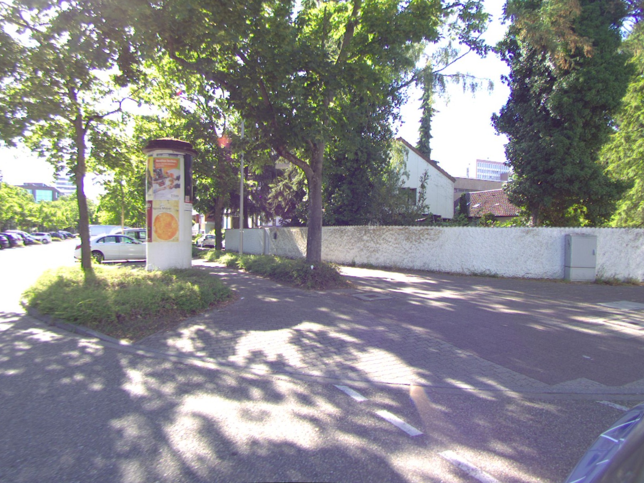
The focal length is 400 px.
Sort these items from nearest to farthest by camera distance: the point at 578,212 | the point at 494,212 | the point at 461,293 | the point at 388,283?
the point at 461,293 → the point at 388,283 → the point at 578,212 → the point at 494,212

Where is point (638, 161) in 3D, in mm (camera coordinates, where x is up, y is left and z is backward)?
(3469, -14155, -19048)

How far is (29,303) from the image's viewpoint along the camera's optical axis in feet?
23.8

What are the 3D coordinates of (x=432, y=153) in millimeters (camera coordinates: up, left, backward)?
(7600, -9888, -36809)

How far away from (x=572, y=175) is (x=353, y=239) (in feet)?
24.6

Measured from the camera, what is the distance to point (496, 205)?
122ft

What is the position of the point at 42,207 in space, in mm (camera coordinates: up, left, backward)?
(5269, 45619, -62008)

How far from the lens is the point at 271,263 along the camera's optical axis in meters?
12.3

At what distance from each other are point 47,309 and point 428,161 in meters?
28.8

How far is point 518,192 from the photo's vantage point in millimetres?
15040

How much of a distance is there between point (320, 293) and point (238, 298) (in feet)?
6.21

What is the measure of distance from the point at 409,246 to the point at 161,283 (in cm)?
913

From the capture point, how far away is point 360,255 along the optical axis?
1588 centimetres

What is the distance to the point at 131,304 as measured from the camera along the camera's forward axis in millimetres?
6493

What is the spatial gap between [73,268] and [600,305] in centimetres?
1236

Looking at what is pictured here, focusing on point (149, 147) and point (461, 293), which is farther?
point (149, 147)

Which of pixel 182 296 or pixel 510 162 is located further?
pixel 510 162

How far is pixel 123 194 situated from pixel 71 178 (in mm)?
12686

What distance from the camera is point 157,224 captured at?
11.5 meters

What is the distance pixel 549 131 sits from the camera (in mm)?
13727

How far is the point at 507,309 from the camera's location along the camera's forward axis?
7.98m

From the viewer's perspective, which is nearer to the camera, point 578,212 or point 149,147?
point 149,147

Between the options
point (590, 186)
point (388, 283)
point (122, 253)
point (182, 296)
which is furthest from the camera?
point (122, 253)
